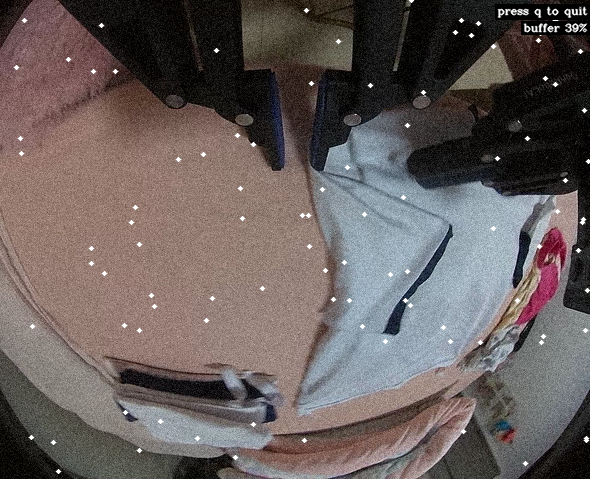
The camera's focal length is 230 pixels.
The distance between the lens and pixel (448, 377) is 50 cm.
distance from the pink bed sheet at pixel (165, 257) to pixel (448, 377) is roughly 87 cm
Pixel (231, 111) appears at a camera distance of 7 cm.
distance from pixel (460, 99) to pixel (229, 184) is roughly 18 cm
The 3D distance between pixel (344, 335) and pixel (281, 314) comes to 7 cm.
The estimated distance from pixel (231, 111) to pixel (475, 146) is 11 cm.
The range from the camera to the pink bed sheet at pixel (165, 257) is 15 cm.
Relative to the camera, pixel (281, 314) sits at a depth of 19 cm.
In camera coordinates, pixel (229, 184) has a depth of 13 cm.
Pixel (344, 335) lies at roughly 21 cm from the camera.
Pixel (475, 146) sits 8 cm from the camera.
